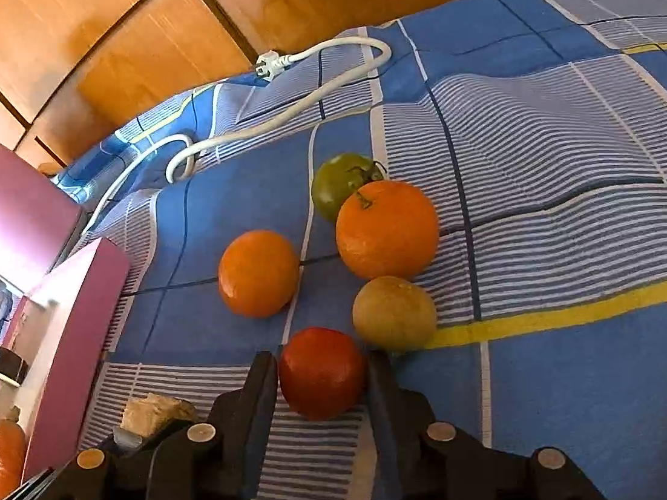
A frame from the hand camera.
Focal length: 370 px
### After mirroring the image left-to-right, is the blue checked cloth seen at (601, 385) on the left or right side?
left

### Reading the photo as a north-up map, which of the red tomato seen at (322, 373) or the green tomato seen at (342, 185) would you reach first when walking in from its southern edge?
the red tomato

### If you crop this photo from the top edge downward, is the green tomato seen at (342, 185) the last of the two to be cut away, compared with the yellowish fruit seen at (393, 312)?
no

